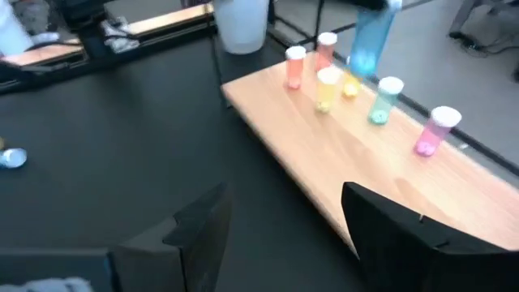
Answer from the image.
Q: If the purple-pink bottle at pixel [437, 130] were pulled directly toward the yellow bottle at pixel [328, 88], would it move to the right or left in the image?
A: left
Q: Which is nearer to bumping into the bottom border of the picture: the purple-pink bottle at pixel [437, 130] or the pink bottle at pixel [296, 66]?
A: the purple-pink bottle
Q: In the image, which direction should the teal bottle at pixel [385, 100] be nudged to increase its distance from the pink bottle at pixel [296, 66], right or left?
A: right
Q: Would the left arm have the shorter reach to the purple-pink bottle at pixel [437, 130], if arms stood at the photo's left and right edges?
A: no
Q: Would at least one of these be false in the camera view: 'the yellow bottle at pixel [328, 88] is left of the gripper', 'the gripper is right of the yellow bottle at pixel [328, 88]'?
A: yes
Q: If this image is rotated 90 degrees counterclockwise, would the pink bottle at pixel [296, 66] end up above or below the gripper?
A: above
